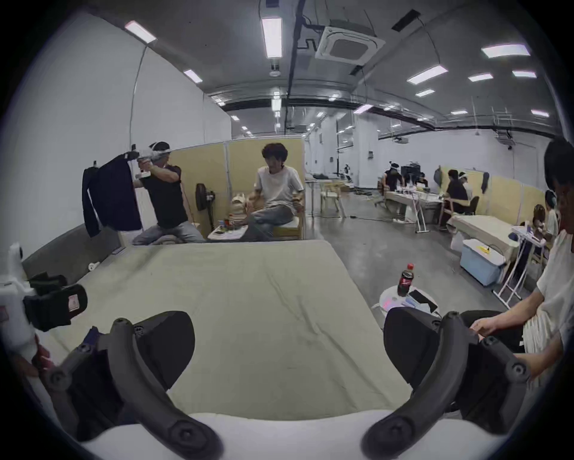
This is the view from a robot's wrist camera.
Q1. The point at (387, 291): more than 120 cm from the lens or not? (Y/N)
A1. N

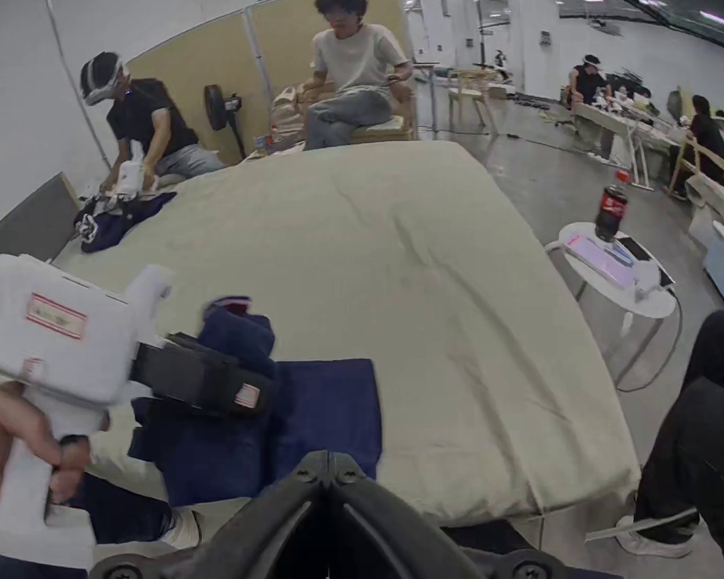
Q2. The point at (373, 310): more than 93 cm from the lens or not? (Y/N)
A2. N

